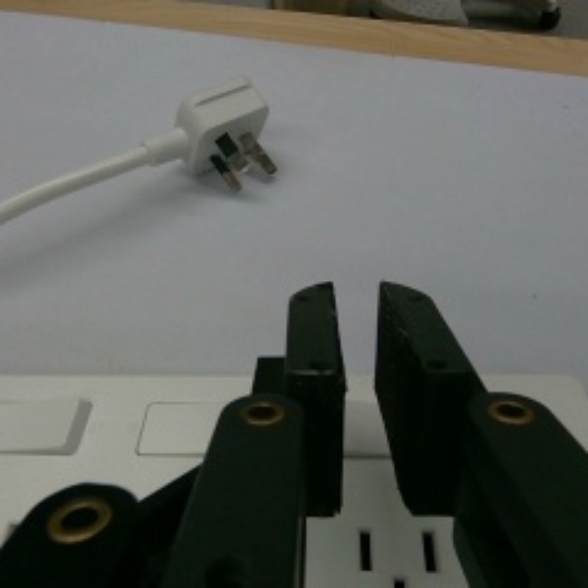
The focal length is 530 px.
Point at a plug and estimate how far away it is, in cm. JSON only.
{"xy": [221, 116], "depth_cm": 21.1}
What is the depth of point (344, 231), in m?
0.21
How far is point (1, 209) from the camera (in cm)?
19.0
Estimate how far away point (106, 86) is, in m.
0.30
